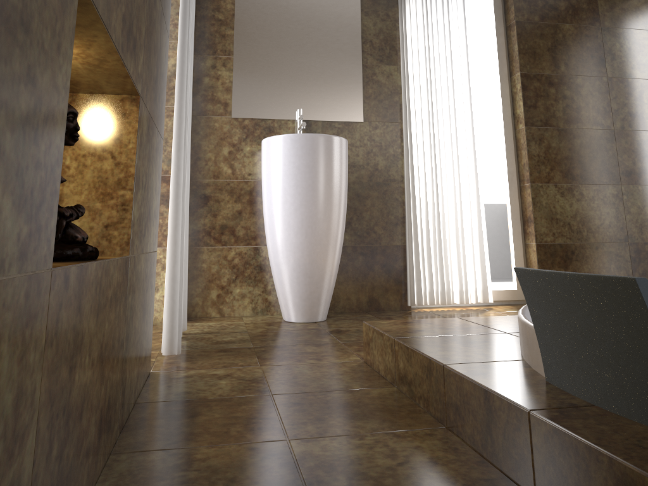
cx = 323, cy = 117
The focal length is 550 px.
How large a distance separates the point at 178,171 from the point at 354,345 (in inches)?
36.3

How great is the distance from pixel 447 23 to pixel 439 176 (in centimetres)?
98

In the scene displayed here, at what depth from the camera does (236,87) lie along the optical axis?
313 cm

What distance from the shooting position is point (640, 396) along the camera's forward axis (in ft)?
2.59

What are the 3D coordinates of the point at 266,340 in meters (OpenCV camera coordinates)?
(-0.23, 0.88, 2.16)

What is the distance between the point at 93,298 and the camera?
2.74ft

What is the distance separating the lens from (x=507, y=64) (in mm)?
3648

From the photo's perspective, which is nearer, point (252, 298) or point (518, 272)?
point (518, 272)

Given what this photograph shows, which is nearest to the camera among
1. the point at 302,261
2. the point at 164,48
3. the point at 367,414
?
the point at 367,414

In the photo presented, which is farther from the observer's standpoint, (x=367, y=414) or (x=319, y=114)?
(x=319, y=114)

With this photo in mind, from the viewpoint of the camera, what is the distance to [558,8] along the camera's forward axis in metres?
3.68

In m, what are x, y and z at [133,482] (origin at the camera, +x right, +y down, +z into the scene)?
(-0.31, 0.60, 0.90)

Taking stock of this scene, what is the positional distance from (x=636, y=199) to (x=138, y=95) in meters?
3.33

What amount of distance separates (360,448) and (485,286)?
2.25 meters

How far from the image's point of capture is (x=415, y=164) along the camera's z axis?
321cm

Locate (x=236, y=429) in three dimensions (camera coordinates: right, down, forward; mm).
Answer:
(-182, 654, 1143)

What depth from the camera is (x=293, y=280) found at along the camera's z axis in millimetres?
2616

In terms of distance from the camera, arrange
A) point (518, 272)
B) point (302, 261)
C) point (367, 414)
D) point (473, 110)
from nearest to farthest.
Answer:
1. point (518, 272)
2. point (367, 414)
3. point (302, 261)
4. point (473, 110)

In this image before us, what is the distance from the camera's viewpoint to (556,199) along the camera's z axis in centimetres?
337

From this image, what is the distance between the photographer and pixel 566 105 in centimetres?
353

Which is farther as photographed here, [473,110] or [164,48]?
[473,110]

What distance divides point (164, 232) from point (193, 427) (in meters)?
1.62

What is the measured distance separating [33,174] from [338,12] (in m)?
2.92
